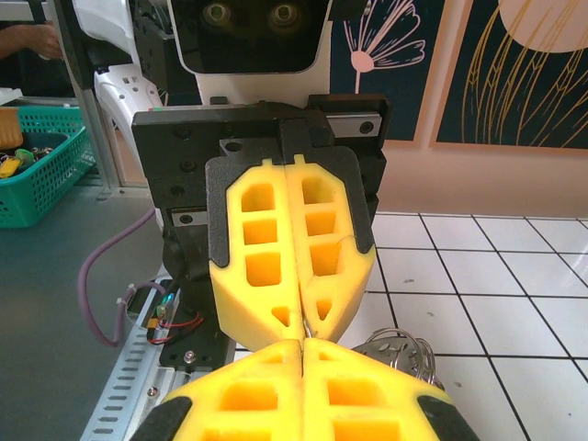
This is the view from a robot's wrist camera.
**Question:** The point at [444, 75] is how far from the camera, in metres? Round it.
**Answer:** 0.61

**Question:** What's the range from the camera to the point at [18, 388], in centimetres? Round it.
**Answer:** 38

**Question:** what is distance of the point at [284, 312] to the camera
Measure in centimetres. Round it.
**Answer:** 10

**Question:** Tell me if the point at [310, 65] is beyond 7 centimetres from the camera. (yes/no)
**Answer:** yes

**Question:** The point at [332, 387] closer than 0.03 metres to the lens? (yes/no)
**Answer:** no

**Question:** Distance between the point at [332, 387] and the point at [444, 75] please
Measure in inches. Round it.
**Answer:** 26

